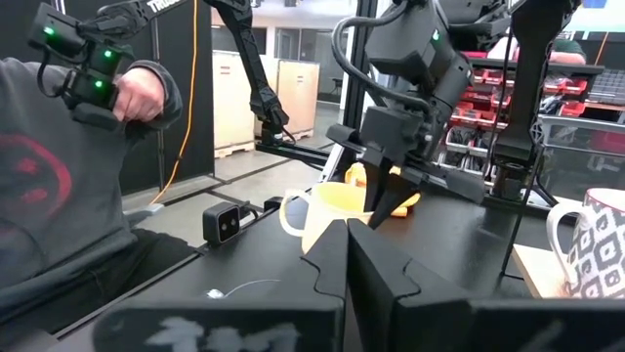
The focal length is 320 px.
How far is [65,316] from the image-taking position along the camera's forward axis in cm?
57.0

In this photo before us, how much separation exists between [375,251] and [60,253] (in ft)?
2.377

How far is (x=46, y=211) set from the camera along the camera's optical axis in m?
0.559

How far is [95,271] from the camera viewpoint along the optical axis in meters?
0.658

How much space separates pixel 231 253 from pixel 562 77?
2225 mm

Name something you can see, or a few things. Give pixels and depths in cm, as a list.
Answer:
- white cup (596, 248): 28.5 cm
- person (59, 196): 57.5 cm

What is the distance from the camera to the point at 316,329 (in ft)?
0.117

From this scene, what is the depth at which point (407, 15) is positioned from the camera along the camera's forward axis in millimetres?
285

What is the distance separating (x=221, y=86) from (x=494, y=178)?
3.109m

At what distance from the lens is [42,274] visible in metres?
0.574

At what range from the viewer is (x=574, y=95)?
180.8 cm

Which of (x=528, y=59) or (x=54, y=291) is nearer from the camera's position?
(x=528, y=59)

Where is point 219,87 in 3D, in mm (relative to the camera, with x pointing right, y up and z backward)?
(-985, 937, -3288)

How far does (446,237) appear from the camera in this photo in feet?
1.689

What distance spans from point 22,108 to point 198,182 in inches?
98.45

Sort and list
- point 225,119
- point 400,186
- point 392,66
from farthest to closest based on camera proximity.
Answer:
point 225,119 → point 400,186 → point 392,66

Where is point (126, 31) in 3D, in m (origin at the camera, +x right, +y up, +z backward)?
(-0.262, 0.204, -0.438)

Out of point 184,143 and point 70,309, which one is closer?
point 70,309
